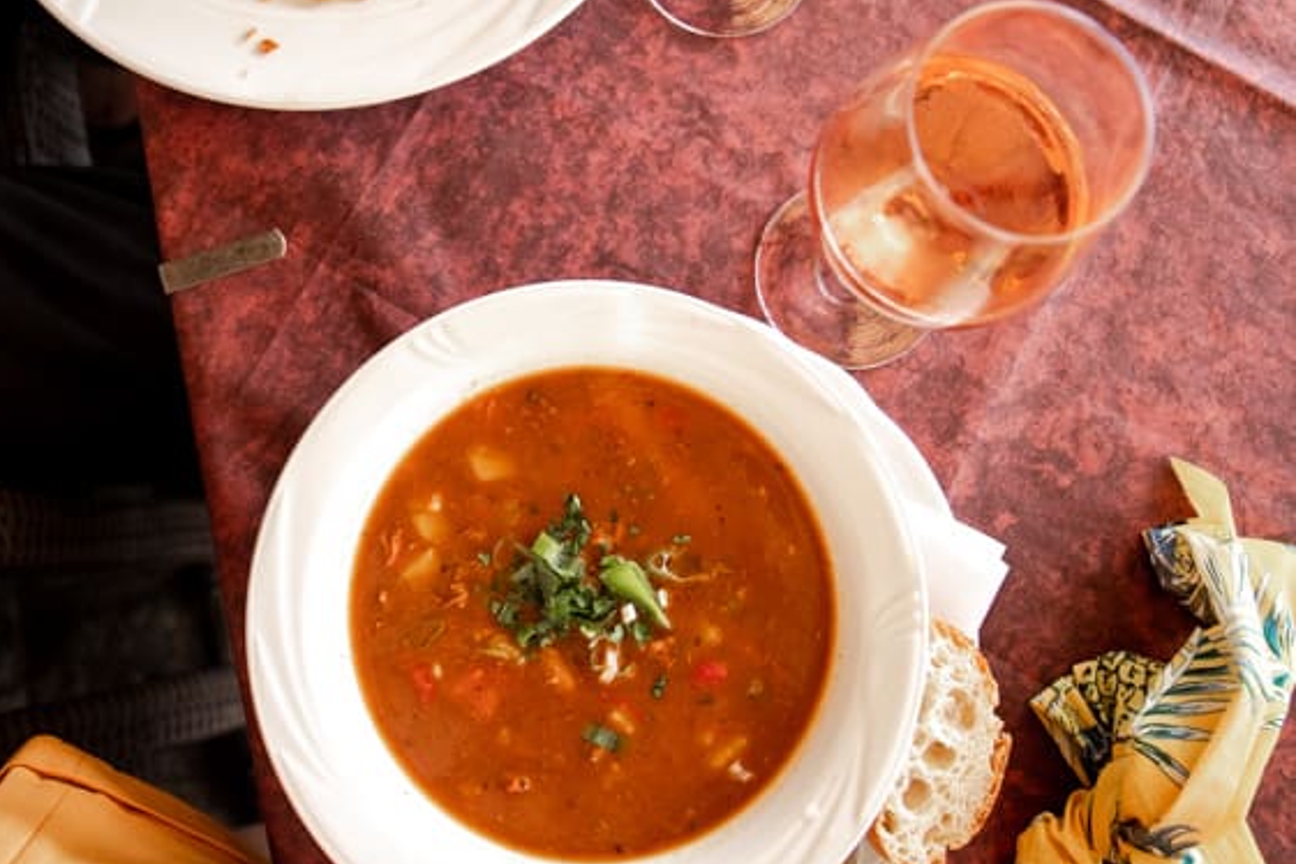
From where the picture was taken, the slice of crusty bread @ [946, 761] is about 72 centimeters away.
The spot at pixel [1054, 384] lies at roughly 78 centimeters from the camera.
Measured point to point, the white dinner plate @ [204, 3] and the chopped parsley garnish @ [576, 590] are 25 centimeters apart.
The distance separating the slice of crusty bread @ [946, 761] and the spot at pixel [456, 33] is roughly 31 centimeters.
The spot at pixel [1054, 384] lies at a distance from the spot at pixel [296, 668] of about 30 centimeters.
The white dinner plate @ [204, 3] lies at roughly 77 centimeters from the camera.
